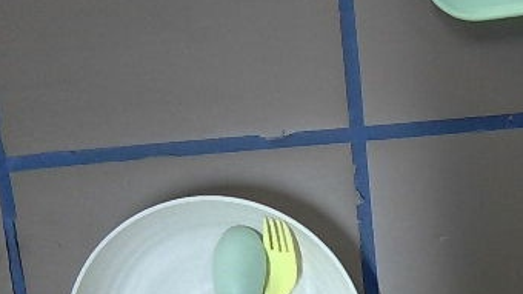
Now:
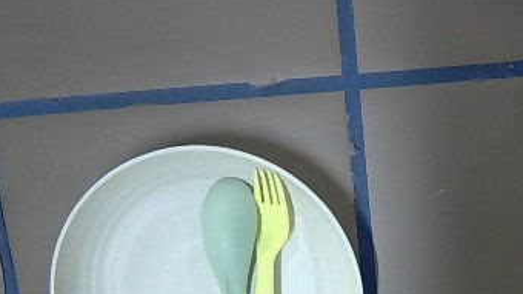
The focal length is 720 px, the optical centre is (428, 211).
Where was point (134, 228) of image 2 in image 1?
[147, 275]
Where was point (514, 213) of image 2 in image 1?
[516, 259]
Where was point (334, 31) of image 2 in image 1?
[341, 86]
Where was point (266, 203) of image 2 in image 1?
[275, 251]
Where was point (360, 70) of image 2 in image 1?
[366, 122]
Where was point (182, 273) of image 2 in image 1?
out of view
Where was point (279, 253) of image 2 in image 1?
out of view
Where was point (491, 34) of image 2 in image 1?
[492, 88]
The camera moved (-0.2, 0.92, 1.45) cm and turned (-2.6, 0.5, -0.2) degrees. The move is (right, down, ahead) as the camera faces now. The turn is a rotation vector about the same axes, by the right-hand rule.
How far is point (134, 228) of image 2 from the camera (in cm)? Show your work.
Match in image 1: (147, 275)
Lens distortion: small
With the camera's turn undone = (147, 275) rotated by (2.6, -0.5, 0.2) degrees = (140, 241)
Disparity in y = 241 − 228 = 13 px
Pixels from centre = 241 − 211 = 30 px
Depth = (focal length × move down − pixels from centre × move ahead) / disparity = (720 × 0.92 − 30 × 1.45) / 13 = (662.4 − 43.5) / 13 = 618.9 / 13 = 47.6 cm
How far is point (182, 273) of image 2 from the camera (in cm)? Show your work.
Match in image 1: out of view, so can't triangulate
Depth by eye ≈ 47.9 cm
